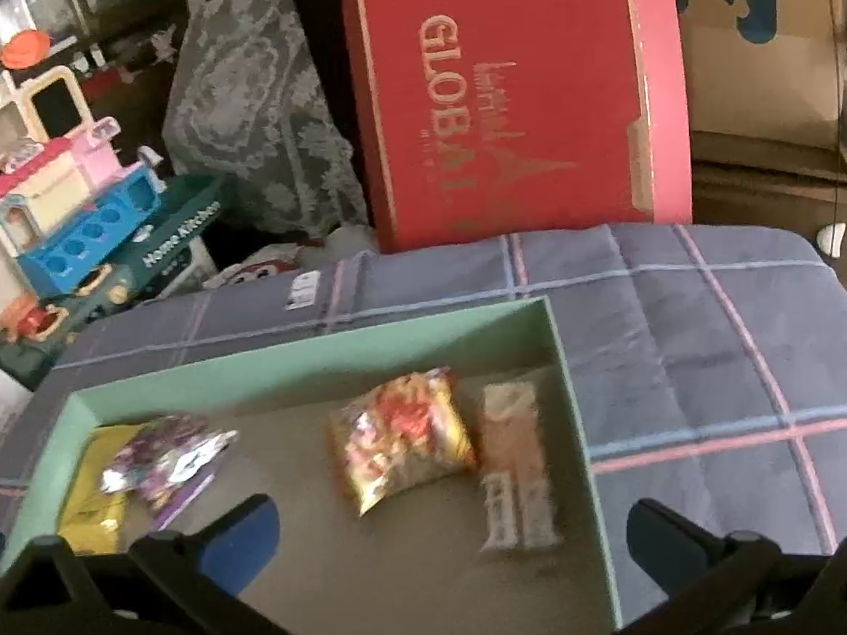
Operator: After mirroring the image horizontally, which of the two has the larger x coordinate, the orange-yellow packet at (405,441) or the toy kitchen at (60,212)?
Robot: The toy kitchen
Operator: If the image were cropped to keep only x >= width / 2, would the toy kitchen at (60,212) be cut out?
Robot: Yes
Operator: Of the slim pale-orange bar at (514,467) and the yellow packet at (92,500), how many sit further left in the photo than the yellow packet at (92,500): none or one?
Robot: None
